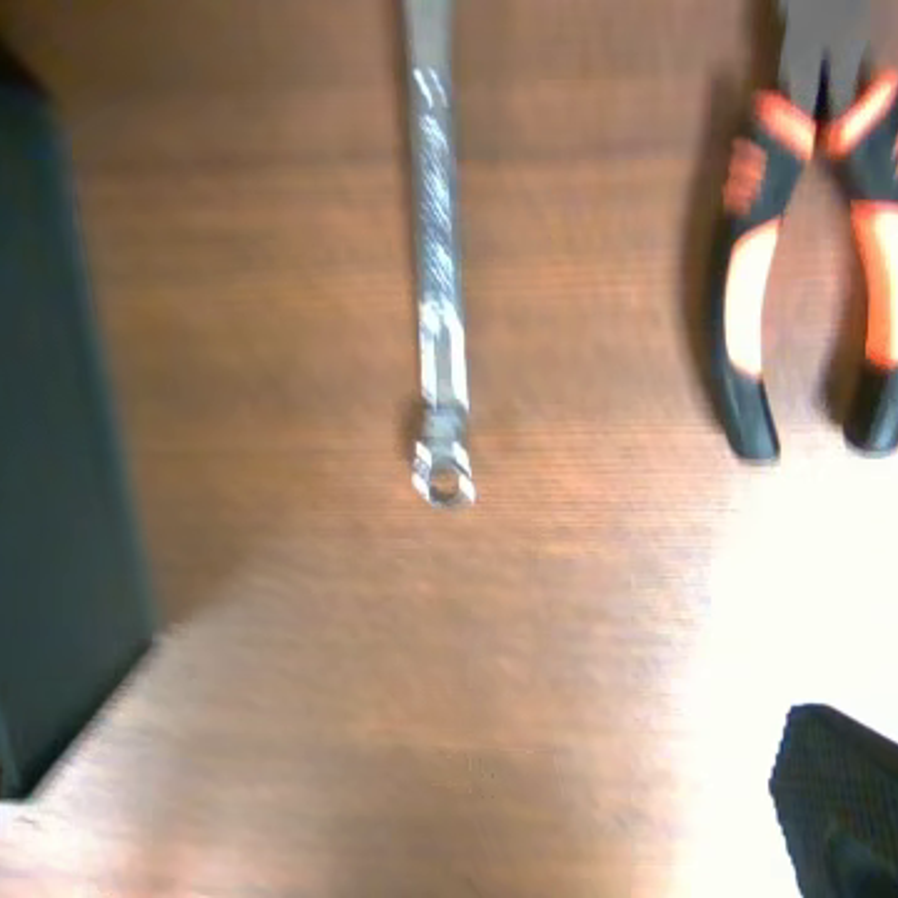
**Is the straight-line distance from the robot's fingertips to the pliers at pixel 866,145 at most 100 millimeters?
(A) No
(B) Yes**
A

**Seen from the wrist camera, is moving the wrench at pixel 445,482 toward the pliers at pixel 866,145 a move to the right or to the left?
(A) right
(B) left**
A

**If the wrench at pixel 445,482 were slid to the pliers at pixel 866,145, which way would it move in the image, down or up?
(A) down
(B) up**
B

